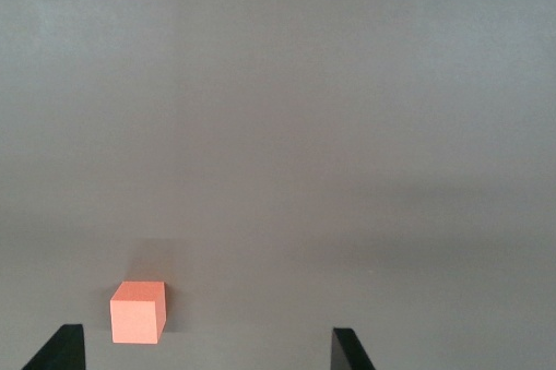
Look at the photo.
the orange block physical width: 7.3cm
